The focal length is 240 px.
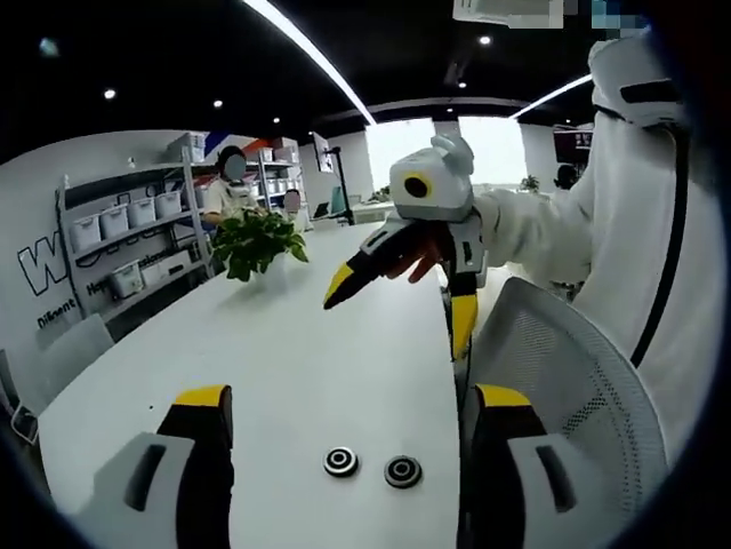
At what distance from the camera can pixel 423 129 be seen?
4682mm

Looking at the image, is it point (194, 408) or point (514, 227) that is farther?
point (514, 227)

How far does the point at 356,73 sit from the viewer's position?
296.6 centimetres

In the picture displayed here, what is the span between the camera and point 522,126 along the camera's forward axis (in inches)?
155.00

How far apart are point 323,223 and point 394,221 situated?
6.733 feet

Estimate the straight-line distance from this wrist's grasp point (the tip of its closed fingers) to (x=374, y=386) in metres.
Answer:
0.291

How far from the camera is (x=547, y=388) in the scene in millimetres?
181

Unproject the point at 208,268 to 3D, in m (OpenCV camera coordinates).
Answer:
(-1.678, -0.118, 2.296)

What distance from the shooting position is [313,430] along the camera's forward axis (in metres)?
0.304

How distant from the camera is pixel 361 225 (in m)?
1.933

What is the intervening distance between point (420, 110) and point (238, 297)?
558.4 centimetres

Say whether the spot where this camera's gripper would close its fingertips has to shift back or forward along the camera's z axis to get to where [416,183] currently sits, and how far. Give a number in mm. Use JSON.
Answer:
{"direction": "forward", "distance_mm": 85}

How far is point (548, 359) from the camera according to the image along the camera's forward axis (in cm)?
19.8

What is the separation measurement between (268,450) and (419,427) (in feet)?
0.728

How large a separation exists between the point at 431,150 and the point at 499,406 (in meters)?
0.209

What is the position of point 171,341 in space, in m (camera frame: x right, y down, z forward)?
(-0.622, 0.206, 0.600)

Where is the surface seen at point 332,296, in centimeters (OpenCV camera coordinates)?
(-2.8, 1.8, 24.7)

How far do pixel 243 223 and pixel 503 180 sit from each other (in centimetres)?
570.4

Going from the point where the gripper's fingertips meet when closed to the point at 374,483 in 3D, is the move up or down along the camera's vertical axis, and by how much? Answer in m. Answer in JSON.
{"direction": "down", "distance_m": 0.188}

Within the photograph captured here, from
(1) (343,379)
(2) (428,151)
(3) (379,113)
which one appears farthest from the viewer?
(3) (379,113)

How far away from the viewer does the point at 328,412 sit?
0.336 metres

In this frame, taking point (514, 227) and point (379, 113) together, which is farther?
point (379, 113)

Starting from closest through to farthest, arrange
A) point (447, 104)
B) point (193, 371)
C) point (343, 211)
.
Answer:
point (193, 371), point (343, 211), point (447, 104)

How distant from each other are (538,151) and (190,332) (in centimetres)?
672.4

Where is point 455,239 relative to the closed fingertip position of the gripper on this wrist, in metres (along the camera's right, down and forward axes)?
(0.085, -0.095, 0.095)

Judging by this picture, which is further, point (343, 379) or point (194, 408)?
point (343, 379)

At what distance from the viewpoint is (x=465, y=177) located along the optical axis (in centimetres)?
19.7
